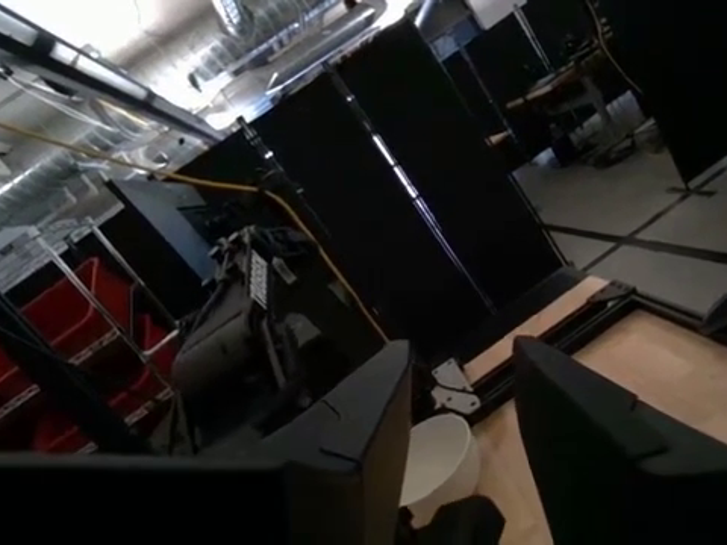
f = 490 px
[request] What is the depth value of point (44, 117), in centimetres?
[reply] Its depth is about 375.0 centimetres.
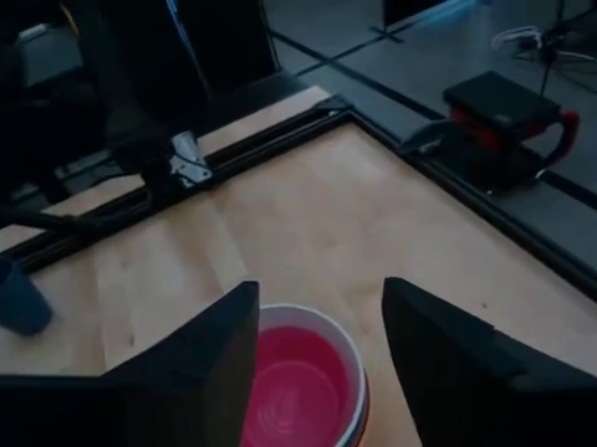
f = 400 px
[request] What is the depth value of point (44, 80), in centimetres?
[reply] Its depth is about 86.8 centimetres.
